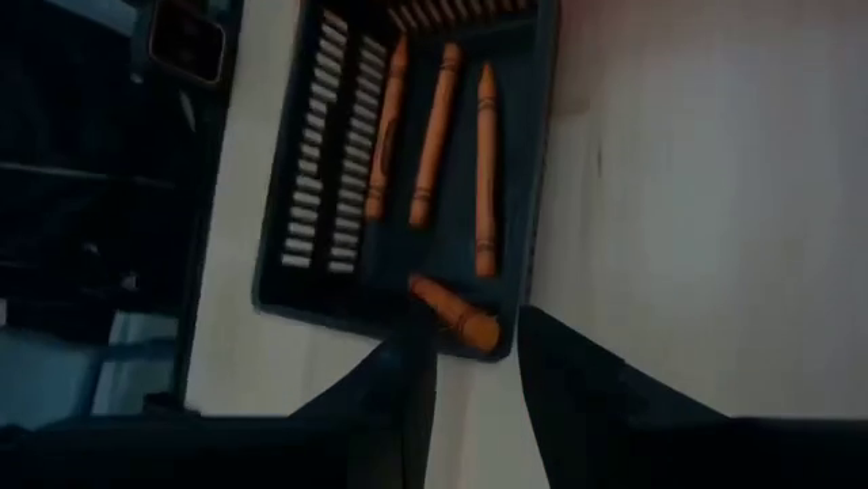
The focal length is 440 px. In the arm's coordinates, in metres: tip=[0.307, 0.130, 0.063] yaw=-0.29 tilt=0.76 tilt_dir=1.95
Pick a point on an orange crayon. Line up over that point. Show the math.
Orange crayon: at (457, 313)
Where the gripper would land: (560, 329)
Error right in the picture ≈ -0.023 m
Error up in the picture ≈ 0.005 m
Picture right, in the arm's axes = (cos(yaw), sin(yaw)) = (cos(-0.29), sin(-0.29)) = (0.958, -0.286)
Picture up, in the arm's axes = (-sin(yaw), cos(yaw)) = (0.286, 0.958)
Move = error right · picture right + error up · picture up = -0.023 · (0.958, -0.286) + 0.005 · (0.286, 0.958) = (-0.021, 0.011) m
Target = tip + move = (0.307, 0.130) + (-0.021, 0.011) = (0.286, 0.141) m
Distance to move = √((-0.021)² + 0.011²) = 0.024 m
Lined up before the move (within 0.02 m)? 0.024 ≥ 0.02, so no
